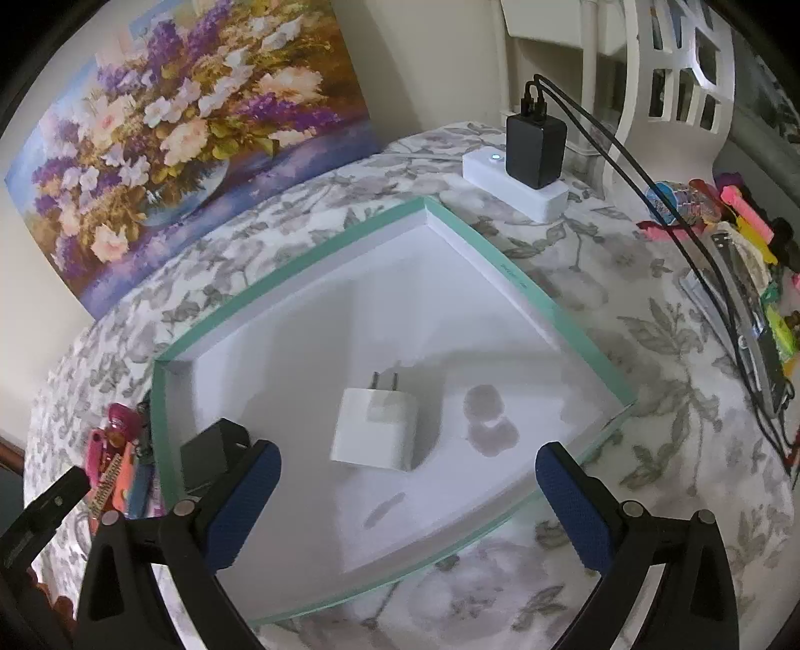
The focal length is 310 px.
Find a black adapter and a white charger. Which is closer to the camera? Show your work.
Black adapter: pixel (535, 150), depth: about 20.0 cm
White charger: pixel (375, 430), depth: about 15.4 cm
Comparison: 15.4 < 20.0
Answer: white charger
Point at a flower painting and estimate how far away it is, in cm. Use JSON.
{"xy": [185, 140], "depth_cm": 25.3}
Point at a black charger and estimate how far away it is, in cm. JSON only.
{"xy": [208, 458], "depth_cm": 16.0}
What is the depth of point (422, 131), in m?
0.44
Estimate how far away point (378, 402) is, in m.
0.16
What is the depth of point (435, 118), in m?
0.42
